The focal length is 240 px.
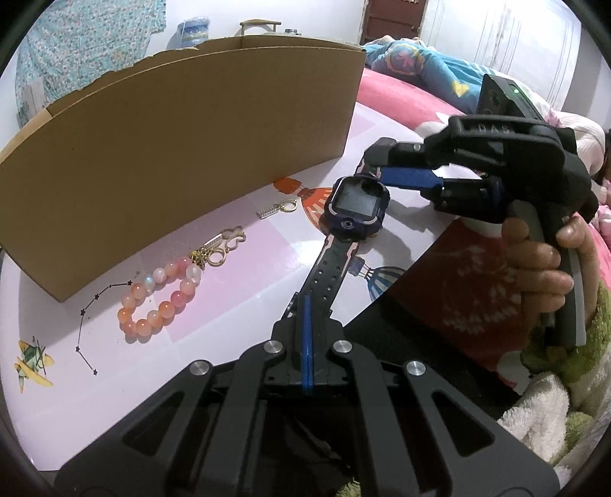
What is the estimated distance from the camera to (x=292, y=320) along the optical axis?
0.106 meters

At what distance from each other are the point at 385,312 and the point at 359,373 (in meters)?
0.075

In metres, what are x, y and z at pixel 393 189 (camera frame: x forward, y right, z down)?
(0.205, 0.080, -0.050)

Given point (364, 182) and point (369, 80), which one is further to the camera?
point (369, 80)

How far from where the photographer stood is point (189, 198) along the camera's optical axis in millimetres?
142

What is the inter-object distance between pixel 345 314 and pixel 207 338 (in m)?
0.080

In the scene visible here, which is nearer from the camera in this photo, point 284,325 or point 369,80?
point 284,325

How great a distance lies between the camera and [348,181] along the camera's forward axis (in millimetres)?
170

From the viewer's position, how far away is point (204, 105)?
10.2 cm

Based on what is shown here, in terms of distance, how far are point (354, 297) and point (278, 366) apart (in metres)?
0.074

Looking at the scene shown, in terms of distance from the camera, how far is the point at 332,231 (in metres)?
0.160

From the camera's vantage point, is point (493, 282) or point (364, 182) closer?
point (364, 182)

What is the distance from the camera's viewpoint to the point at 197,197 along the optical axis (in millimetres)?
147

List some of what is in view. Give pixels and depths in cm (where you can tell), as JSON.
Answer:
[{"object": "watch", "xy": [357, 204], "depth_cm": 16.0}, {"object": "pink table", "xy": [248, 275], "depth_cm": 13.8}, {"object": "cardboard box", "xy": [183, 153], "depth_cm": 11.5}, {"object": "gold keyring charm", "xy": [218, 250]}, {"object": "smaller charm", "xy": [281, 208], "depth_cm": 17.5}, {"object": "bead bracelet", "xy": [159, 298]}]

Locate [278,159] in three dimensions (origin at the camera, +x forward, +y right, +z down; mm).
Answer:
(176, -23, -66)

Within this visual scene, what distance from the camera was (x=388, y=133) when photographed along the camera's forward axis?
0.258 m

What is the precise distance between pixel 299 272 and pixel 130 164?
0.390 feet

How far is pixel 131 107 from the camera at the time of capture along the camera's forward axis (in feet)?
0.239
